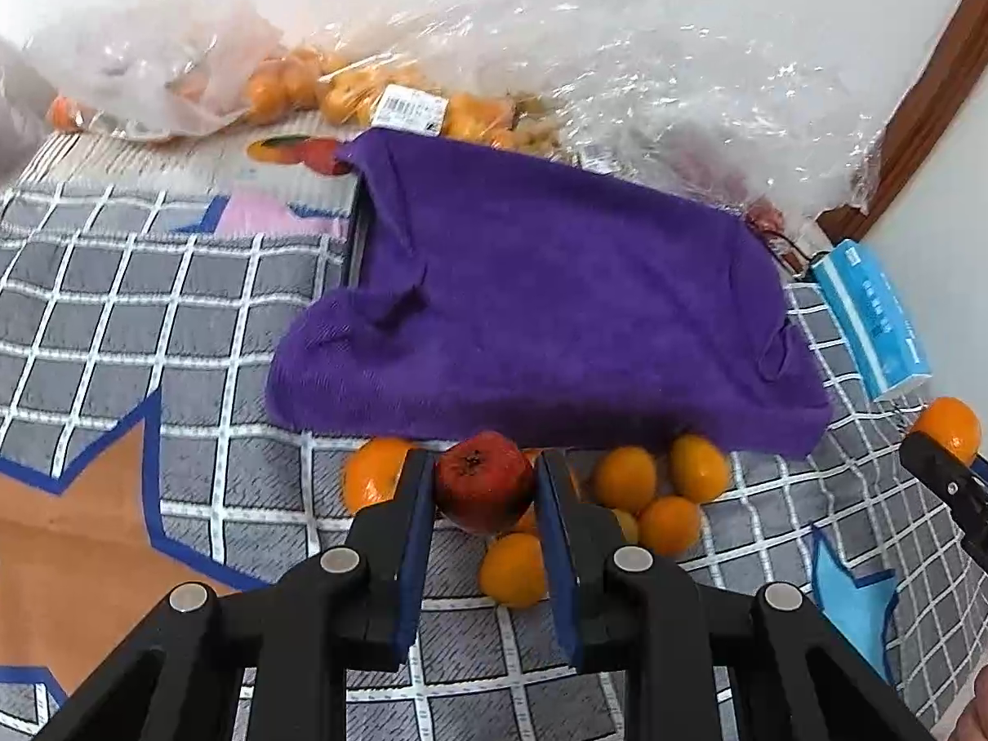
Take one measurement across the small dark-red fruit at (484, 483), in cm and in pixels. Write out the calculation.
Real span ≈ 2.4 cm
Edges: (484, 432), (484, 534)
Span in pixels = 534 − 432 = 102 px
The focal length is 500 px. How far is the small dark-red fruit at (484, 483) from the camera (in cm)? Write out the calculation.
Distance from the camera = focal length × real span ÷ span in pixels = 500 × 2.4 ÷ 102 = 11.8 cm
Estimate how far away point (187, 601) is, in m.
0.060
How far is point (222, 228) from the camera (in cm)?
27.2
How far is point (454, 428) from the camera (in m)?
0.229
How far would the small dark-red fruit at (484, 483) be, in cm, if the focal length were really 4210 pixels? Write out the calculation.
Distance from the camera = focal length × real span ÷ span in pixels = 4210 × 2.4 ÷ 102 = 99.1 cm
